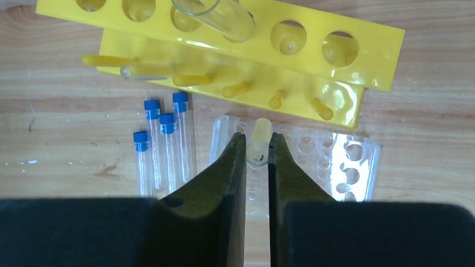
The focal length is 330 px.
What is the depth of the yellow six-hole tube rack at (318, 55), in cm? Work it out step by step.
Physical size ~ 22.5 cm
Edge pixels: (38, 3), (391, 81)
Size in the image = sqrt((391 - 38)**2 + (81 - 3)**2) = 362 px
Depth = focal length * physical size / size in the image = 330 * 22.5 / 362 = 20.5 cm
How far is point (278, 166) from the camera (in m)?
0.10
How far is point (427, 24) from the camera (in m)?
0.28
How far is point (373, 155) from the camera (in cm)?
28.9
